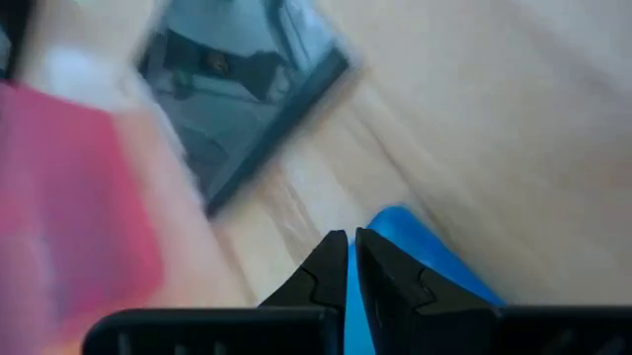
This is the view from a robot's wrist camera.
1. From this vantage point, how far off is the spot at pixel (457, 54)? Answer in a sentence.
The camera is 4.5 inches from the spot at pixel (457, 54).
2. Given the spot at pixel (168, 179) and the spot at pixel (599, 122), return the one closer to the camera. Answer in a sentence.
The nearer one is the spot at pixel (599, 122).
3. Figure out whether the spot at pixel (388, 35) or the spot at pixel (133, 303) is nearer the camera. Answer in a sentence.
Pretty sure it's the spot at pixel (388, 35).
4. Estimate the camera's range to the spot at pixel (142, 68). Tell me briefly.
About 9.5 inches.
5. Distance of the spot at pixel (168, 179) relative to the spot at pixel (468, 164)? Tell me briefly.
Best guess: 7.7 inches.
6. Guess how far the spot at pixel (468, 164) is from the lens. Tell me briefly.
Depth: 4.5 inches.
7. How far is the spot at pixel (457, 54) from the spot at pixel (599, 122)? Answer in a sentence.
I'd say 1.9 inches.
8. If you measured straight from the spot at pixel (142, 68) to the spot at pixel (388, 35) with a ruler, what would you get? Tell me briefly.
About 7.8 inches apart.
